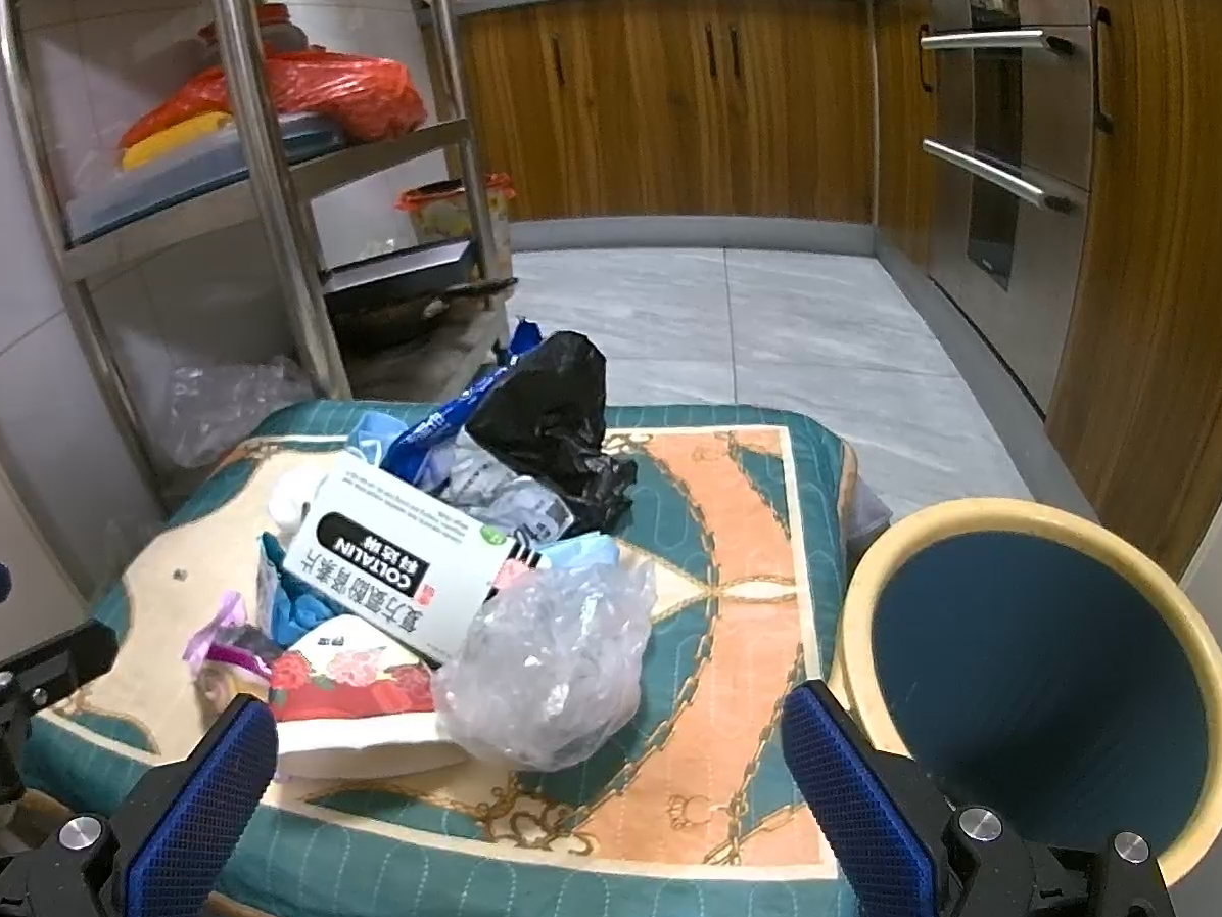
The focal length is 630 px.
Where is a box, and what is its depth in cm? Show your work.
Pixel: (396, 557)
Endpoints: (371, 622), (442, 503)
Apparent size = sqrt((442 - 371)^2 + (622 - 503)^2) = 139 px
Actual size: about 7.0 cm
Depth = focal length * actual size / apparent size = 630 * 7.0 / 139 = 31.7 cm
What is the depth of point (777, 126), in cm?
130.7
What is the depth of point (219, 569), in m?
0.42
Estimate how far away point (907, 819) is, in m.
0.07
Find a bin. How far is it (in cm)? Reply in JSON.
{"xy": [1016, 649], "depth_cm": 32.9}
